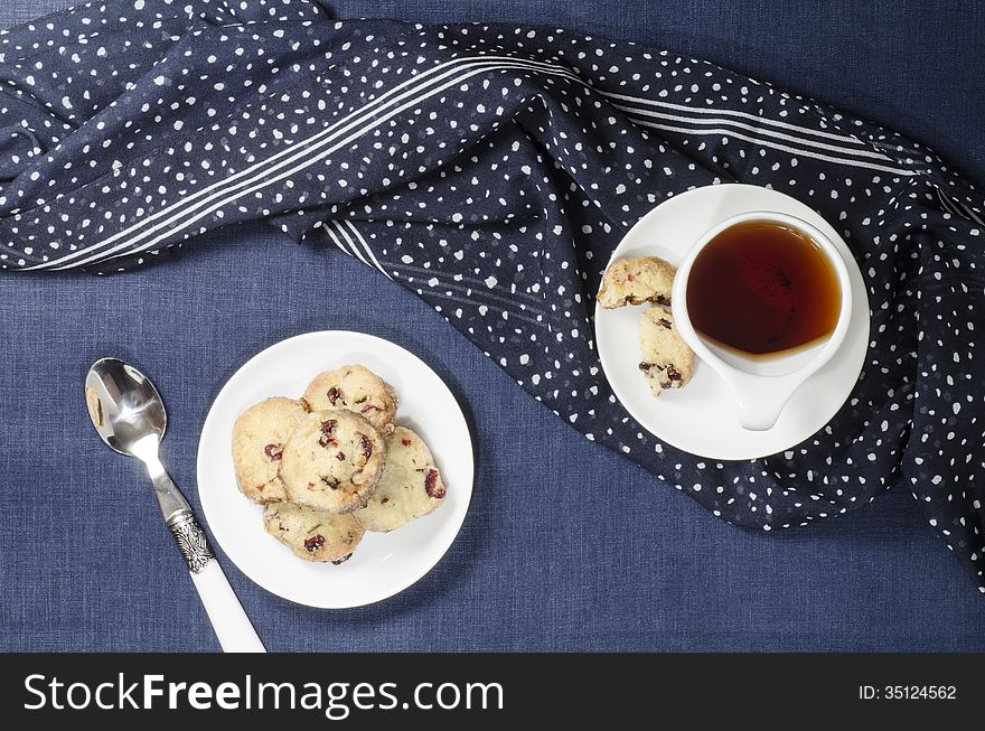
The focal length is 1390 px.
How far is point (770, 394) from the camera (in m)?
0.655
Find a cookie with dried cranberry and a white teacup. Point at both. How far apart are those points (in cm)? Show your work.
Cookie with dried cranberry: at (332, 461), depth: about 69.3 cm
White teacup: at (772, 369), depth: about 67.0 cm
Difference in the image plane: about 22.0 cm
Depth difference = 69.3 - 67.0 = 2.3 cm
Total distance = sqrt(difference in the image plane^2 + depth difference^2) = sqrt(22.0^2 + 2.3^2) = 22.1 cm
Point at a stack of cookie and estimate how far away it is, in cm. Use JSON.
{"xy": [334, 464], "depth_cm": 69.2}
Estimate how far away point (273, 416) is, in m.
0.720
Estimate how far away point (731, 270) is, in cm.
67.5
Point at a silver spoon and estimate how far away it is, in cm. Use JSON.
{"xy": [141, 439], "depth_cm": 74.7}
